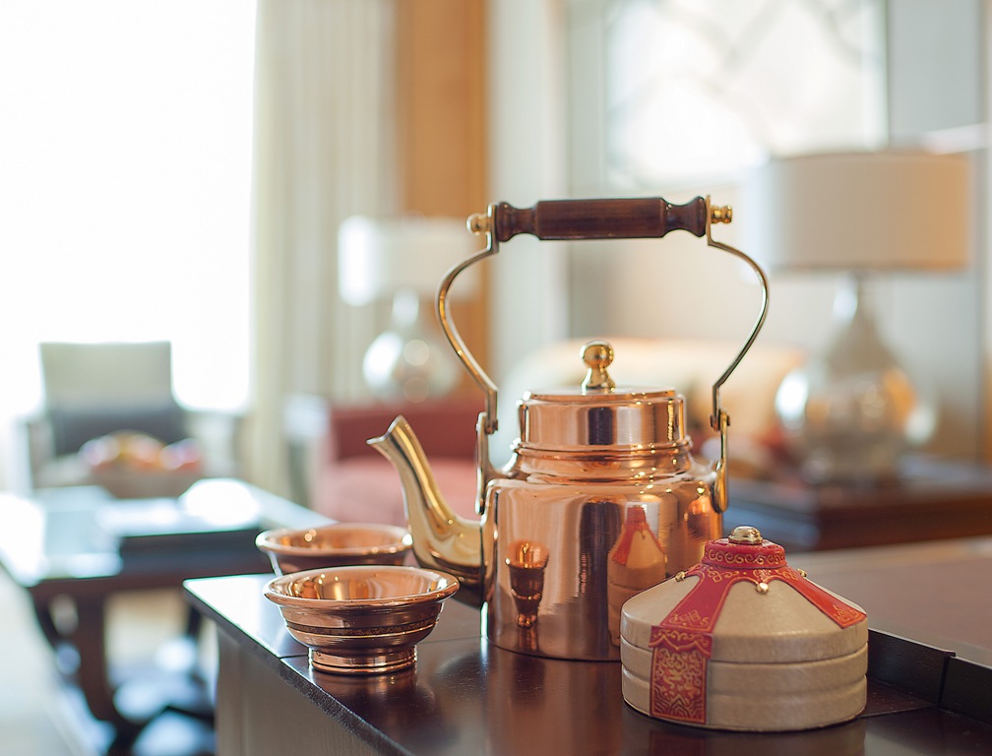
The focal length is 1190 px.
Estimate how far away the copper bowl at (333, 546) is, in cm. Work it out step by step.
Endpoints: (259, 549), (411, 536)
Actual size ≈ 13.0 cm
Size in the image = √((411 − 259)² + (549 − 536)²) = 153 px
Depth = focal length × actual size ÷ size in the image = 1190 × 13.0 ÷ 153 = 101.1 cm
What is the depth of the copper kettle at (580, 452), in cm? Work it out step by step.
Endpoints: (569, 199), (569, 658)
Actual size ≈ 33.4 cm
Size in the image = 658 − 199 = 459 px
Depth = focal length × actual size ÷ size in the image = 1190 × 33.4 ÷ 459 = 86.6 cm
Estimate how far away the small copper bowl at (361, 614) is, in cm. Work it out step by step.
Endpoints: (263, 589), (458, 589)
Actual size ≈ 12.8 cm
Size in the image = 458 − 263 = 195 px
Depth = focal length × actual size ÷ size in the image = 1190 × 12.8 ÷ 195 = 78.1 cm
